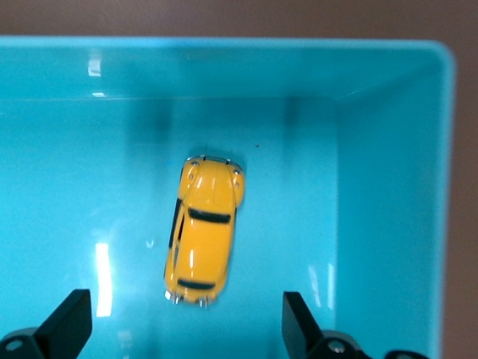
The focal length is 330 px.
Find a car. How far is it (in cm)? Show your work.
Location: (204, 229)
Opposite edges: (172, 226), (232, 236)
Size in the image = sqrt((232 - 172)^2 + (236 - 226)^2) = 61 px
Real size: about 4.4 cm
Distance from the camera = focal length * real size / size in the image = 330 * 4.4 / 61 = 23.8 cm
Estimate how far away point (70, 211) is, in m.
0.253
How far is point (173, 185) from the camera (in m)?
0.261
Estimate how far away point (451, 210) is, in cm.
29.0
